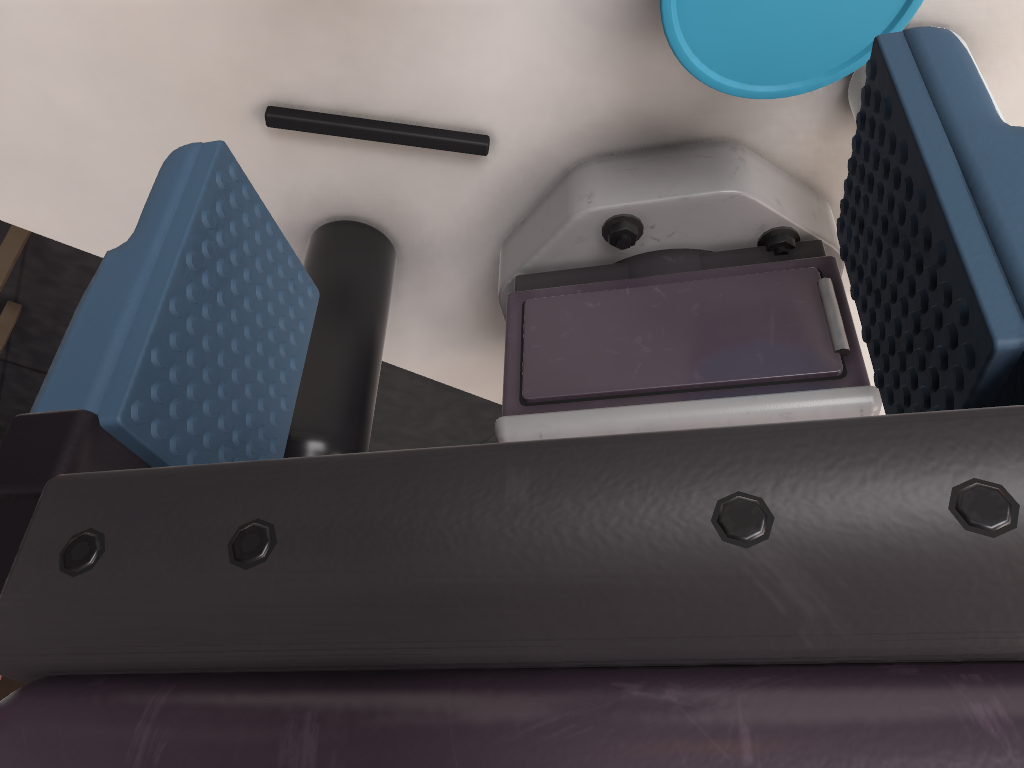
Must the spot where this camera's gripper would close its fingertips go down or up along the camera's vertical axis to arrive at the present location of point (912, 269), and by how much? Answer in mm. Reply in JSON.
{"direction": "down", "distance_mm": 19}

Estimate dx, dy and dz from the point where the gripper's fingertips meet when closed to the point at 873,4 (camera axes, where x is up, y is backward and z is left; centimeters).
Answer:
(13.3, -20.9, -15.2)

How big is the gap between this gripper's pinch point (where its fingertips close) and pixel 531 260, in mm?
380

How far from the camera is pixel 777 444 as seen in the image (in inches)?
2.57

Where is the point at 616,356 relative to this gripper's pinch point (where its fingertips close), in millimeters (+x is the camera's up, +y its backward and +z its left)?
(-16, -321, -55)

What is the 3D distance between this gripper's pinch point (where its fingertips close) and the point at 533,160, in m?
0.38

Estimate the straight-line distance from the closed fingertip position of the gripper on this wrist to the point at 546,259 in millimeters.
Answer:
378

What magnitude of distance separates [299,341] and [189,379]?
0.03m

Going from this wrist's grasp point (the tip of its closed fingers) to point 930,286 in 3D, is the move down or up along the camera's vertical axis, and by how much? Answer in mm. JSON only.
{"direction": "down", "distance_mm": 21}

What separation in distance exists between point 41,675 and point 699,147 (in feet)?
1.53

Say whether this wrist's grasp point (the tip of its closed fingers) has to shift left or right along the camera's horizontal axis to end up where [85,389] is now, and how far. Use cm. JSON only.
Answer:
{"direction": "left", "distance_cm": 5.8}

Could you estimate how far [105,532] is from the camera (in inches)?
2.94

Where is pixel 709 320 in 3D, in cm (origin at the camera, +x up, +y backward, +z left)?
(3.7, -44.8, -11.5)

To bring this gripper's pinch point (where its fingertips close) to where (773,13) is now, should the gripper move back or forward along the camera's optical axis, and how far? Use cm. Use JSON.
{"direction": "forward", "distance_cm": 21.4}

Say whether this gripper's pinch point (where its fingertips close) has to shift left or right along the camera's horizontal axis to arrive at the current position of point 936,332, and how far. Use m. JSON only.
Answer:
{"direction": "right", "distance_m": 0.044}

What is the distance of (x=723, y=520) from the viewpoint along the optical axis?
6.2cm

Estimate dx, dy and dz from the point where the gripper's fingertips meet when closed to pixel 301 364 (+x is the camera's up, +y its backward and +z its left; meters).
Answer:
(-0.029, -0.013, 0.044)

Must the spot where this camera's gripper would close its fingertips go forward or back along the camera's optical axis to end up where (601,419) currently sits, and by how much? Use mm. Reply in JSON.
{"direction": "forward", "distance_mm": 300}

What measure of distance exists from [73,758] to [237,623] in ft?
0.05

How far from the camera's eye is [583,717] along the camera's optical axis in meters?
0.06
